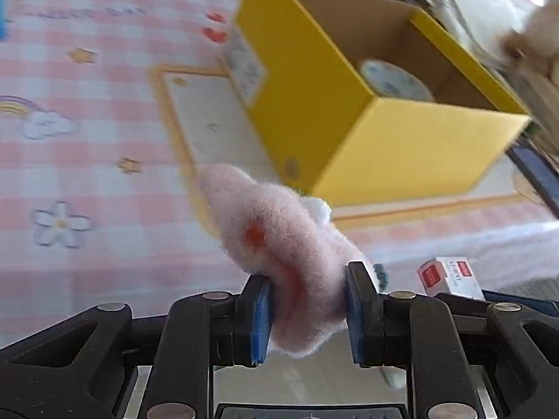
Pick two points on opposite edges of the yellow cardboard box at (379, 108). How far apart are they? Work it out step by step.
True span ~ 30.6 cm
Endpoints: (223, 52), (502, 153)
Span in pixels = sqrt((502 - 223)**2 + (153 - 52)**2) = 297 px
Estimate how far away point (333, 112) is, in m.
0.348
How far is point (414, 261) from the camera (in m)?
0.435
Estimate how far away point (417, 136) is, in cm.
38.0
